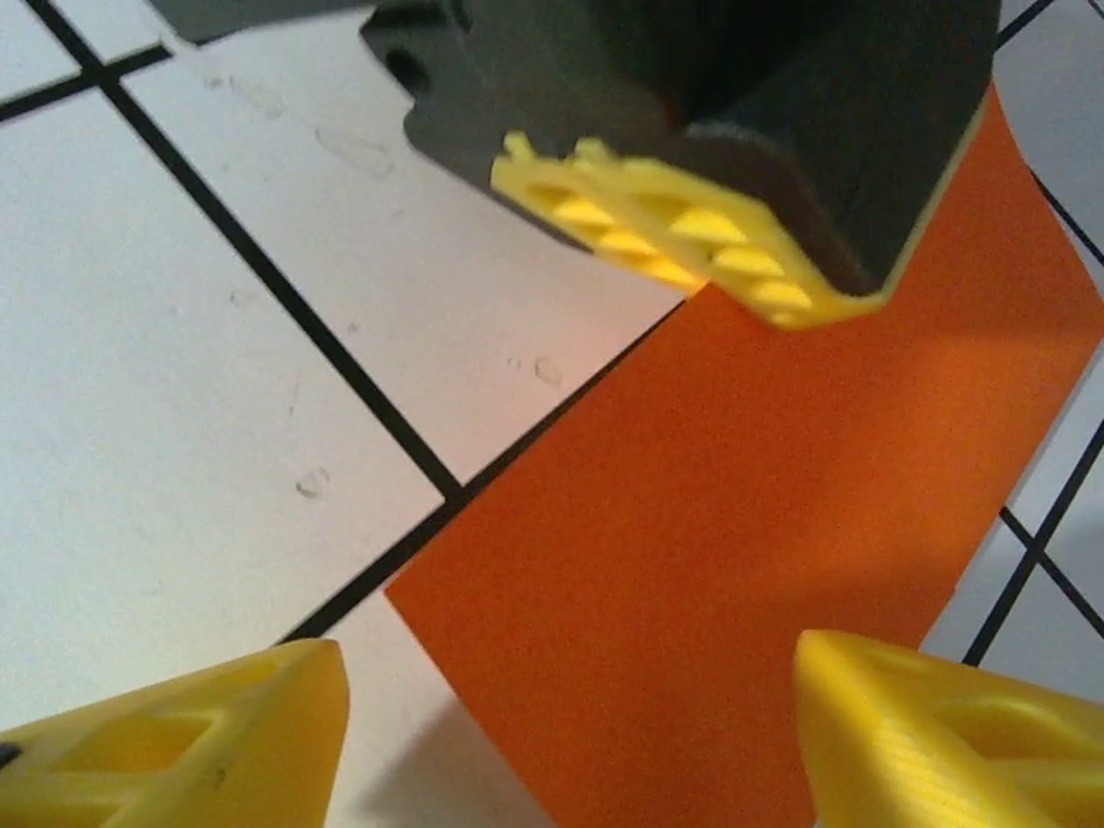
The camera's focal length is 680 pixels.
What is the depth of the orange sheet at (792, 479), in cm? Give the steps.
True span ≈ 8.4 cm
Endpoints: (657, 333), (927, 626)
Span in pixels = √((927 − 657)² + (626 − 333)²) = 398 px
Depth = focal length × true span ÷ span in pixels = 680 × 8.4 ÷ 398 = 14.4 cm
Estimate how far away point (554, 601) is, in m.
0.120
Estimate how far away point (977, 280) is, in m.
0.175
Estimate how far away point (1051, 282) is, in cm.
18.5
